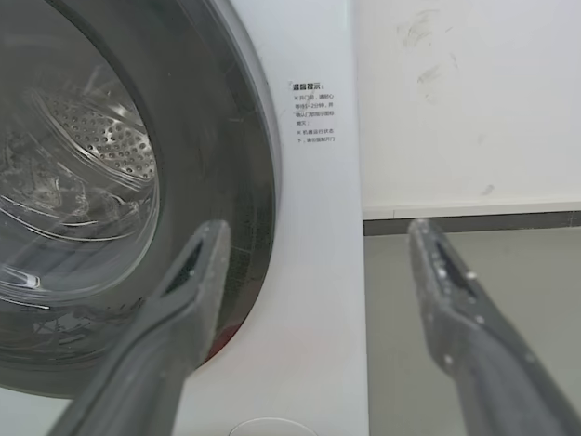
Find the depth of the spot at (63, 391). Use cm. Reply in plain English.
Answer: The distance from the camera to the spot at (63, 391) comes out to 48.1 cm.
Work out how far the spot at (146, 100) is from the white wall at (518, 18). Use cm. Reply in plain English.
Answer: The Euclidean distance from the spot at (146, 100) to the white wall at (518, 18) measures 75.1 cm.
Which one is closer to the lens, the white wall at (518, 18) or the spot at (146, 100), in this image? Reply in plain English.
Answer: For the white wall at (518, 18) versus the spot at (146, 100), closer to the camera is the spot at (146, 100).
Which one's further back, the spot at (144, 376) or the spot at (138, 0)? Reply in plain English.
Answer: Depth comparison of the spot at (144, 376) and the spot at (138, 0): the farther is the spot at (138, 0).
Based on this photo, what's the distance between the spot at (63, 391) and the spot at (50, 51) (cm)? Reply in plain English.
Answer: The spot at (63, 391) and the spot at (50, 51) are 33.4 cm apart.
At what distance from the camera does the spot at (50, 51) appear (cm)? Reply in plain English.
Answer: The distance between the lens and the spot at (50, 51) is 38.7 cm.
Give the depth of the spot at (125, 418) relative to the camera. Use cm. Reply in plain English.
Answer: The spot at (125, 418) has a depth from the camera of 6.9 cm.
what is distance of the spot at (199, 112) to the camera
Use cm. Reply in plain English.
Answer: From the look of it, the spot at (199, 112) is 30.5 cm from the camera.
